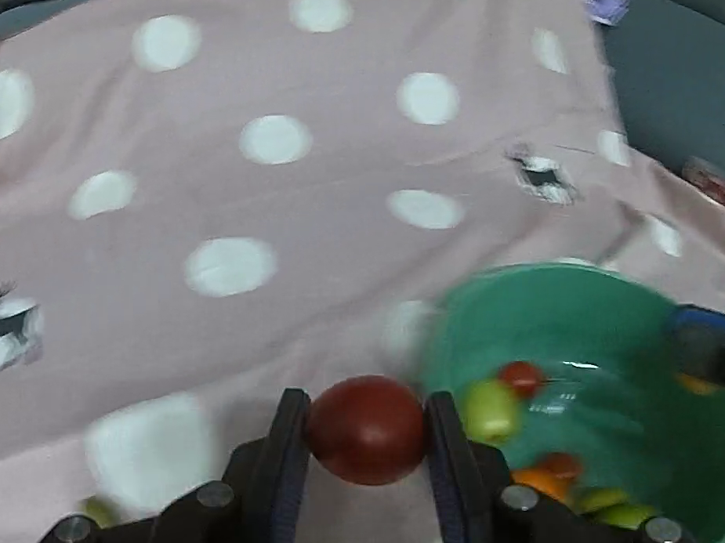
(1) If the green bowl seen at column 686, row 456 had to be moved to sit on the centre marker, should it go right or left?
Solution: left
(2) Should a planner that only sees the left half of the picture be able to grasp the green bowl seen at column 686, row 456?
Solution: no
